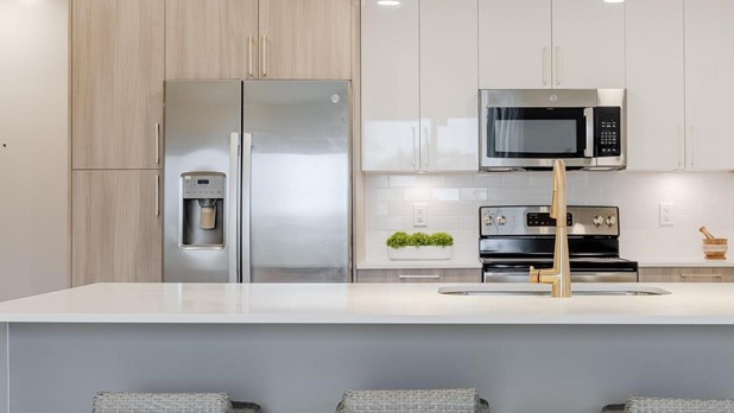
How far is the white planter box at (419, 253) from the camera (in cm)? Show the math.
Edge pixels: (386, 253), (452, 253)
True size ≈ 34.2 cm
Apparent size = 452 − 386 = 66 px
Focal length ≈ 990 px
Distance = focal length × true size ÷ apparent size = 990 × 34.2 ÷ 66 = 513.0 cm
